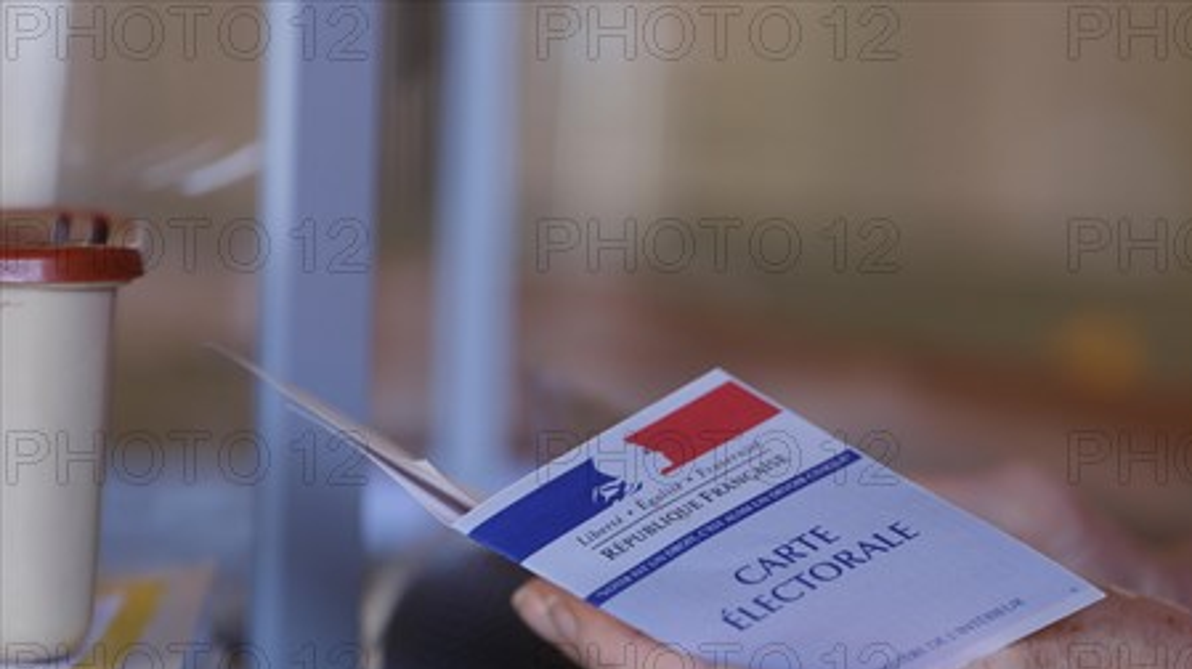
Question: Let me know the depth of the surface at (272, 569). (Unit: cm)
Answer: roughly 85.9 cm

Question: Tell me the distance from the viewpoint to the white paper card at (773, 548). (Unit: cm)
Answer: roughly 67.8 cm

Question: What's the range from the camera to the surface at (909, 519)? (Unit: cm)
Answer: roughly 69.0 cm

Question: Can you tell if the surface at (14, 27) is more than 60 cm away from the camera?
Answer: yes

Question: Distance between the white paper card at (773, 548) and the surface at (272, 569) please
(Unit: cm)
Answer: roughly 21.9 cm

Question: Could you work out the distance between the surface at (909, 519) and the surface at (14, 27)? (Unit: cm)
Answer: roughly 23.0 cm

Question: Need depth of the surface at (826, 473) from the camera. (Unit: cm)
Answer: roughly 69.0 cm

